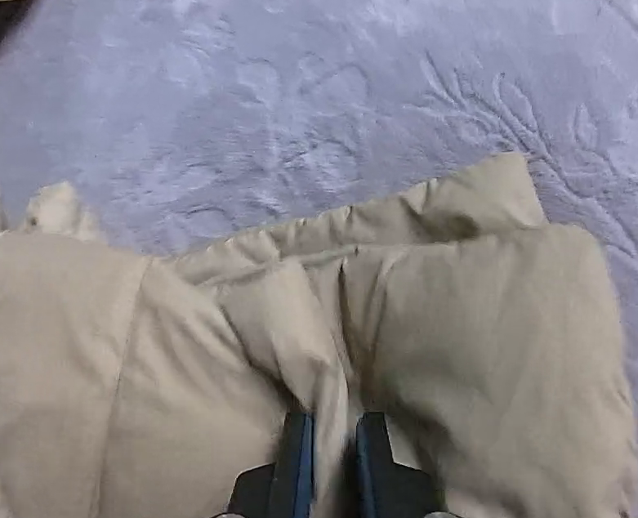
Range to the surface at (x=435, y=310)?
About 11.2 centimetres.
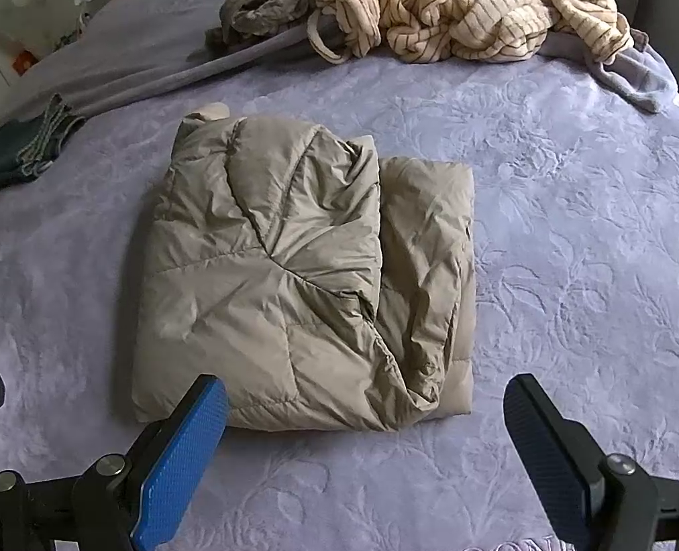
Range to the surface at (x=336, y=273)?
About 29.7 centimetres.
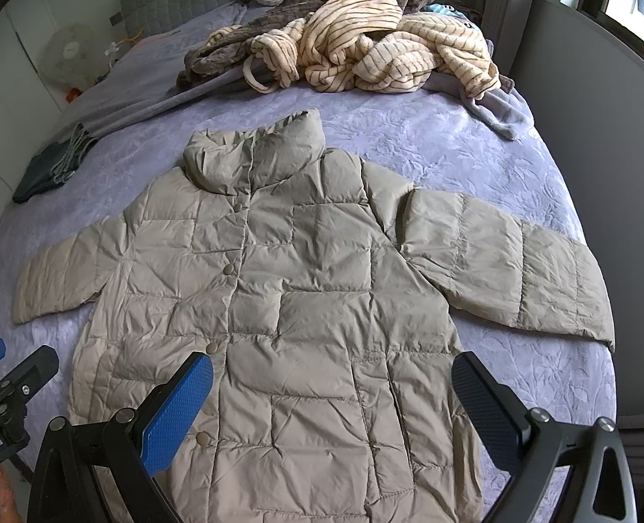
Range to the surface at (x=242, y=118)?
About 52.5 centimetres.
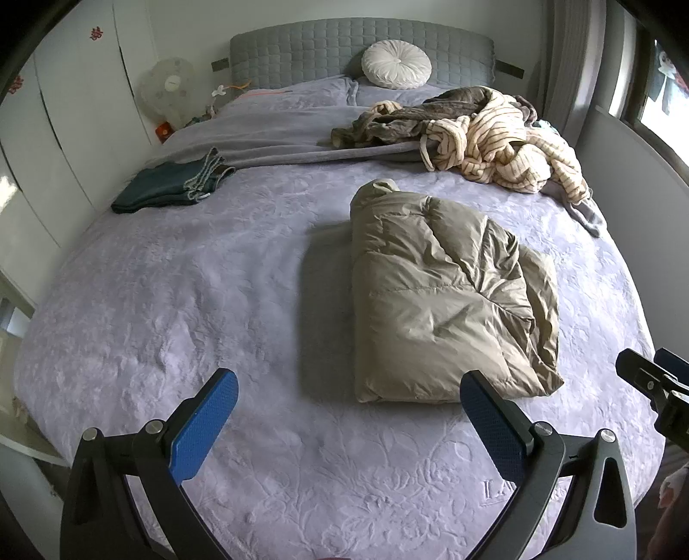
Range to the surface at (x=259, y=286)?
About 45.5 centimetres.
